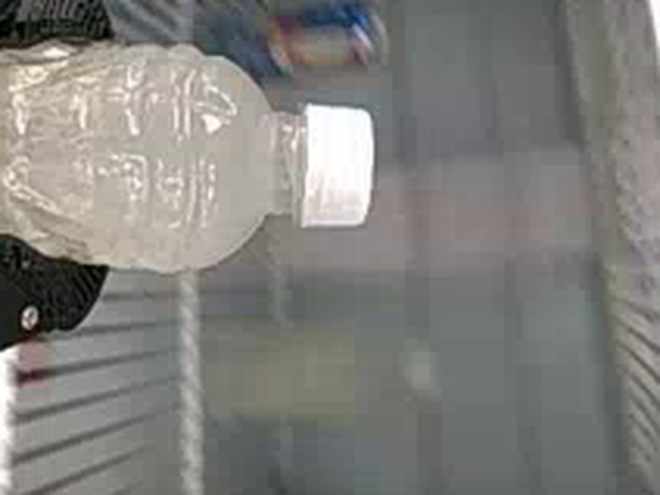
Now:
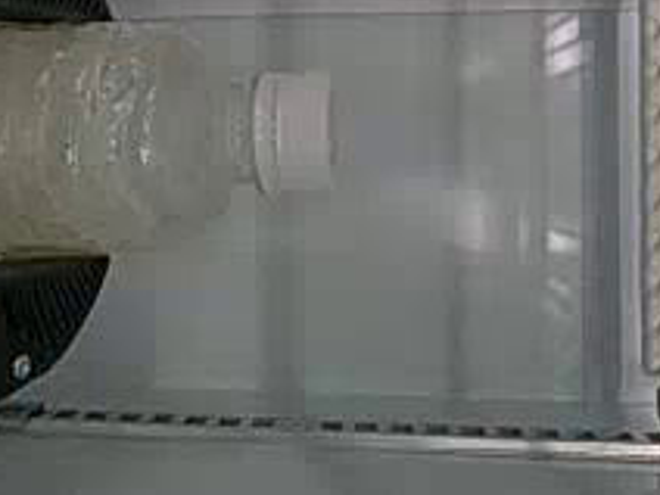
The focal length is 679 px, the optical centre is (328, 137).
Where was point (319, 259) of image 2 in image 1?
[447, 414]
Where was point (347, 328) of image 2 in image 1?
[467, 455]
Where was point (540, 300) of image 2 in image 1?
[576, 435]
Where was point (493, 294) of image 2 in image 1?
[549, 432]
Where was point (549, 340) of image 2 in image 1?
[585, 460]
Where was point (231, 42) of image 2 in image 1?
[389, 294]
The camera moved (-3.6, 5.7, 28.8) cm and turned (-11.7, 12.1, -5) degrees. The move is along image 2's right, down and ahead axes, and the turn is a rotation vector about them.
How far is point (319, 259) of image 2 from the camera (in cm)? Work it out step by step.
In image 1: (447, 414)
Lens distortion: small
Without the rotation = (447, 414) rotated by (11.7, -12.1, 5) degrees = (282, 263)
Shift in x = 282 − 319 = -37 px
Pixels from centre = 282 − 328 = -46 px
Depth = (focal length × move right − pixels from centre × move ahead) / shift = (679 × (-3.6) − (-46) × 28.8) / (-37) = (-2444.4 − (-1324.8)) / (-37) = -1119.6 / (-37) = 30.3 cm
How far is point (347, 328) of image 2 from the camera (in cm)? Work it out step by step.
In image 1: (467, 455)
Lens distortion: small
Without the rotation = (467, 455) rotated by (11.7, -12.1, 5) degrees = (297, 299)
Shift in x = 297 − 347 = -50 px
Pixels from centre = 297 − 328 = -31 px
Depth = (focal length × move right − pixels from centre × move ahead) / shift = (679 × (-3.6) − (-31) × 28.8) / (-50) = (-2444.4 − (-892.8)) / (-50) = -1551.6 / (-50) = 31.0 cm
